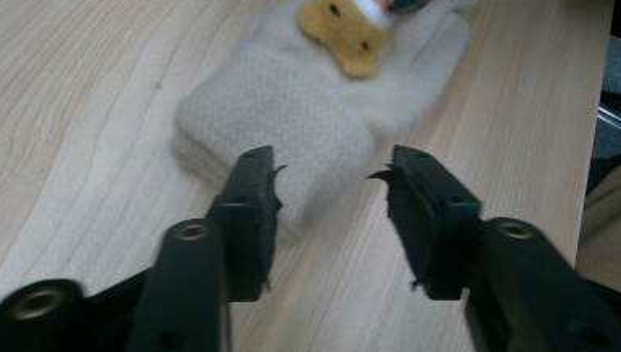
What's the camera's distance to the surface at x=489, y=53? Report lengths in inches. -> 8.8 in
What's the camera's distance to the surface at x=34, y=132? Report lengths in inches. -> 6.4 in
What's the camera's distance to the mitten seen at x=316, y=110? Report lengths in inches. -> 5.3 in
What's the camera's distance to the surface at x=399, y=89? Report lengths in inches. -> 6.4 in
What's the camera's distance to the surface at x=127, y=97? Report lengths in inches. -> 6.9 in
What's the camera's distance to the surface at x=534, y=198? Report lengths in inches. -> 7.5 in
